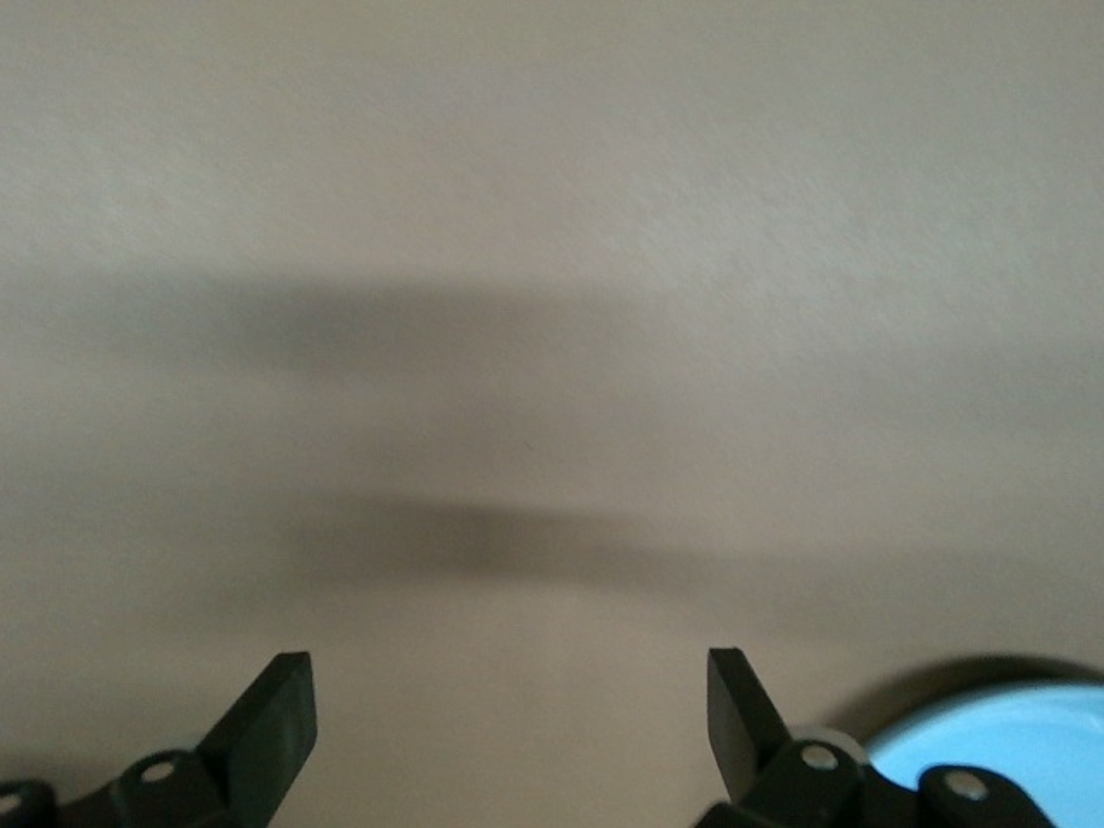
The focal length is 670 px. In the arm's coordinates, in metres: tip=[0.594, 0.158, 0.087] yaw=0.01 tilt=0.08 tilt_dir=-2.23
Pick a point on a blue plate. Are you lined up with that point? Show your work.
Blue plate: pixel (1001, 752)
Spot straight below the gripper: (537, 532)
Gap right in the picture: about 0.181 m
Gap up in the picture: about -0.091 m
Picture right, in the arm's axes = (cos(yaw), sin(yaw)) = (cos(0.01), sin(0.01)) = (1.000, 0.010)
Picture up, in the arm's axes = (-sin(yaw), cos(yaw)) = (-0.010, 1.000)
Move = gap right * picture right + gap up * picture up = 0.181 * (1.000, 0.010) + (-0.091) * (-0.010, 1.000) = (0.182, -0.089) m
New position = tip + move = (0.594, 0.158) + (0.182, -0.089) = (0.776, 0.069) m
Length of the move = sqrt(0.182^2 + (-0.089)^2) = 0.203 m
Lined up (within 0.02 m)? 0.203 >= 0.02, so no
